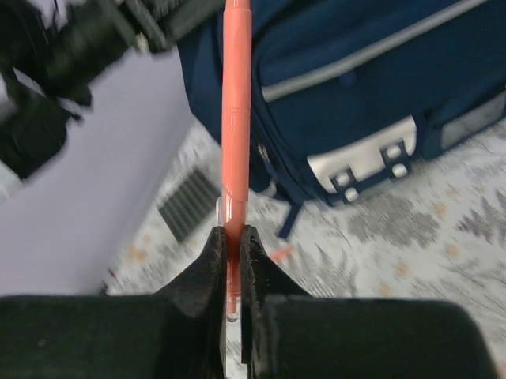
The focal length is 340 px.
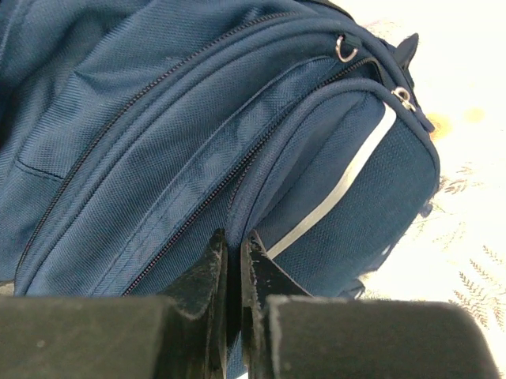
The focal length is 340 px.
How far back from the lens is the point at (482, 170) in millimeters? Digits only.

391

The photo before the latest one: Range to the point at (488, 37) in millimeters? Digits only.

283

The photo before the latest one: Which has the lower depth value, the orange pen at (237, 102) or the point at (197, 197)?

orange pen at (237, 102)

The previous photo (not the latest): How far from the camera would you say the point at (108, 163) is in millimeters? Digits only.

771

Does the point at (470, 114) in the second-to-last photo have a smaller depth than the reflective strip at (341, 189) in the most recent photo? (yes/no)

No.

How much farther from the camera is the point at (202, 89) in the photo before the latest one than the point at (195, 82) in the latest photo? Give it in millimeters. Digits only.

200

